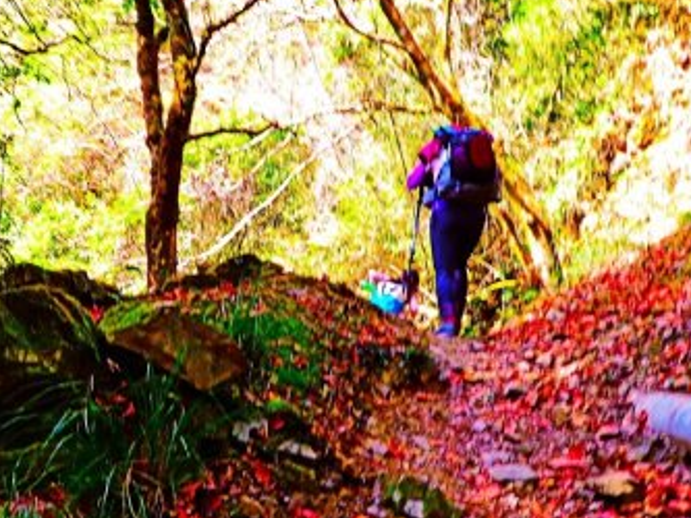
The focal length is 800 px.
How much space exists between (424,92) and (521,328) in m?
7.38

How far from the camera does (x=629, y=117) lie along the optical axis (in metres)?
14.6

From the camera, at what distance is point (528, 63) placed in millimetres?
14889

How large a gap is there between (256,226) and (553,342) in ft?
34.9

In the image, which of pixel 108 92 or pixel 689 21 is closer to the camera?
pixel 689 21

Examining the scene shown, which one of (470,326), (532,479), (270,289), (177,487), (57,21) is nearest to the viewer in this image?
(177,487)

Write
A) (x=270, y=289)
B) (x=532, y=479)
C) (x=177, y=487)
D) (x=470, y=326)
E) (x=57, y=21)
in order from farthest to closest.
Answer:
(x=470, y=326) → (x=57, y=21) → (x=270, y=289) → (x=532, y=479) → (x=177, y=487)

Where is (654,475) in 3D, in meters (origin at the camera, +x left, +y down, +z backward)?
(-1.94, 1.37, -5.07)

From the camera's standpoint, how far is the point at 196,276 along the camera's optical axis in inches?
335

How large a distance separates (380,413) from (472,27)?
10.6 m

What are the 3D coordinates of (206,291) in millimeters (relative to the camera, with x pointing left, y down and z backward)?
(1371, 321, -7773)

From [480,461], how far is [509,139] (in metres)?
10.7

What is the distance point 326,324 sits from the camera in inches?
284

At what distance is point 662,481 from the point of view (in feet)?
16.3

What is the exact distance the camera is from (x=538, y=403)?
6571 millimetres

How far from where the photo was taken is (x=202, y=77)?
17.4 m

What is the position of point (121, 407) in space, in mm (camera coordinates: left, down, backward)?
(1165, 771, -4021)

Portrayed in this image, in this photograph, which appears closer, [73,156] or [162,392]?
[162,392]

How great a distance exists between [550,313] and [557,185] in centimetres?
623

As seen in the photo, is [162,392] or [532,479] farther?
[532,479]

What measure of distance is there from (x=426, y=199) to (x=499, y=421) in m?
3.85

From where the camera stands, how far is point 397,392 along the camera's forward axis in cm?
674

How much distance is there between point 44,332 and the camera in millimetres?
4067
